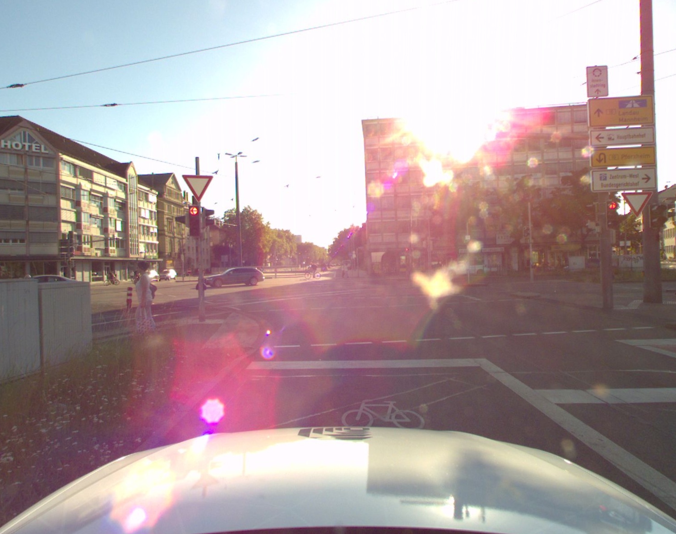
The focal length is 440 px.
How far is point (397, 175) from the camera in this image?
181 ft

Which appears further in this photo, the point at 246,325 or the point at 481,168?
the point at 481,168

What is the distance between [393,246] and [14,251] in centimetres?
4493

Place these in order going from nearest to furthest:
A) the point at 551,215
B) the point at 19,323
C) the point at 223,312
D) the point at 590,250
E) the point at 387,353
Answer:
1. the point at 19,323
2. the point at 387,353
3. the point at 223,312
4. the point at 551,215
5. the point at 590,250

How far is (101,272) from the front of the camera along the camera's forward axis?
6341cm

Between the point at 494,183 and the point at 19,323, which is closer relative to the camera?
the point at 19,323

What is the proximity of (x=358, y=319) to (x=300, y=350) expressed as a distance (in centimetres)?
418

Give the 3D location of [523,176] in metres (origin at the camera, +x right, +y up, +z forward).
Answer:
(20.25, 9.72, 47.85)

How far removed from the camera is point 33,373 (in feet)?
15.9

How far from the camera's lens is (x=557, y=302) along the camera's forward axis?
1499cm

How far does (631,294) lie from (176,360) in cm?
1780

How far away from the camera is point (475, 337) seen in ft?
29.1

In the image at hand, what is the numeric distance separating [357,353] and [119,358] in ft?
12.0

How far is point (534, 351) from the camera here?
738 centimetres

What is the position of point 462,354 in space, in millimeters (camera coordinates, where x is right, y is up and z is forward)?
(2017, -1387, 7116)

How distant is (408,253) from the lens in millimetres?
53534

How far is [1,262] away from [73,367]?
56647mm

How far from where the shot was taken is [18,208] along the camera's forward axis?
50229 millimetres

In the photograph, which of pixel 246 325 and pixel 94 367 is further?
pixel 246 325

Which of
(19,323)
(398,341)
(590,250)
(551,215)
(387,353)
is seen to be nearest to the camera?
(19,323)

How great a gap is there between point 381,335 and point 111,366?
5.46 metres

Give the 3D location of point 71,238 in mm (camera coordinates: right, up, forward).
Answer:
(-31598, 3412, 51397)

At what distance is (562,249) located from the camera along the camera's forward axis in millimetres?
51861
